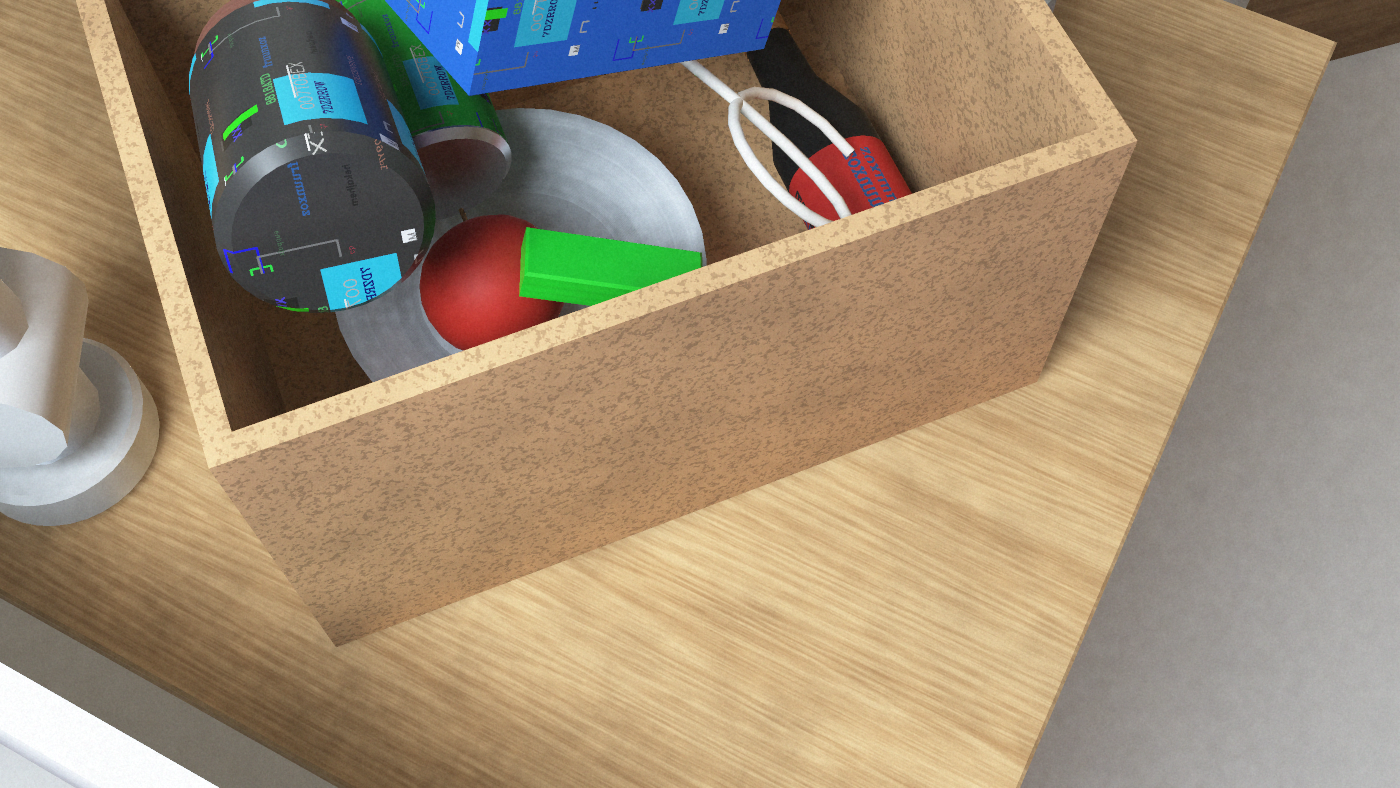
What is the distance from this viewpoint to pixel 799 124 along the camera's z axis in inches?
33.23

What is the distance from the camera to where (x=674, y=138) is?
90.8cm

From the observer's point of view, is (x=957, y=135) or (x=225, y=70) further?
(x=957, y=135)

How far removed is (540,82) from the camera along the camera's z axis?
26.22 inches

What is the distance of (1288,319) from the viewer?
1.74 m

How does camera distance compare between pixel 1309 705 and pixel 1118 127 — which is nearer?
pixel 1118 127

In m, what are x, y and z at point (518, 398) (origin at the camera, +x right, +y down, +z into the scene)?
(-0.074, 0.002, 0.620)

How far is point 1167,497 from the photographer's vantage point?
64.41 inches

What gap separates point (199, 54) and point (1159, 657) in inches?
47.38

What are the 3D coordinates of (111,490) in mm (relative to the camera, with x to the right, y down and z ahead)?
(-308, 50, 792)

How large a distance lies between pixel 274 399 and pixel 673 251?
230mm

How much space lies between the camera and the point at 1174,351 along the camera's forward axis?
2.777ft

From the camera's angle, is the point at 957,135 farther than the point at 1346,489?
No

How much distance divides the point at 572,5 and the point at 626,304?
138 mm

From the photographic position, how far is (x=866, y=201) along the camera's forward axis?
0.81 meters

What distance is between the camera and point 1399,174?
1827mm

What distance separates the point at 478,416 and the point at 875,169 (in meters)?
0.31
